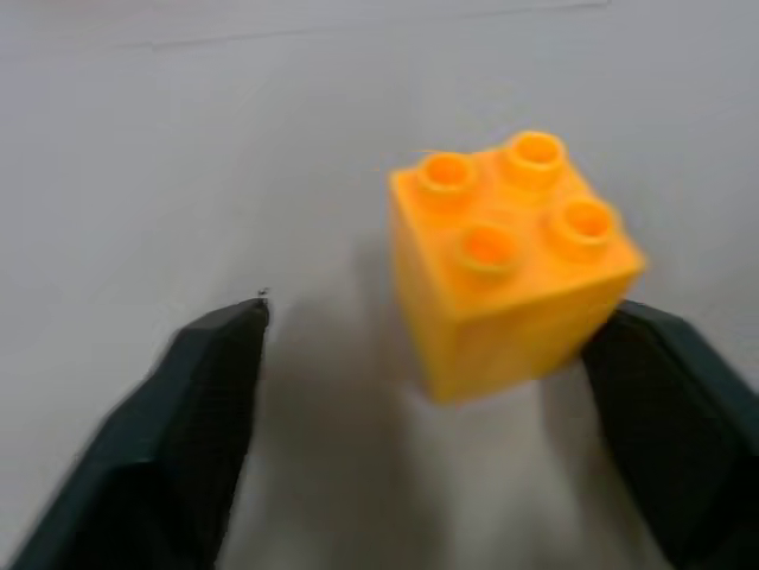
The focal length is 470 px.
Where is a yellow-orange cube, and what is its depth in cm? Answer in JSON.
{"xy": [512, 260], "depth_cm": 6.7}
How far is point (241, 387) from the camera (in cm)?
7.9
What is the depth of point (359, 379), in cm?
9.6
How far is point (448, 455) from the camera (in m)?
0.088
